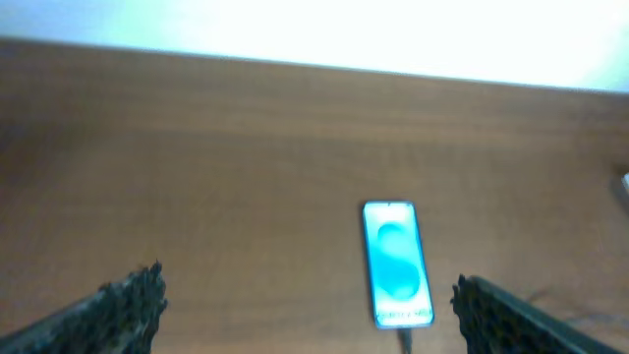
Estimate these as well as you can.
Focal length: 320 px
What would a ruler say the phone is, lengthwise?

around 16.1 centimeters

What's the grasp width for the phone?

7.4 centimeters wide.

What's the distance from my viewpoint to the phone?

The camera is 41.0 centimeters from the phone.

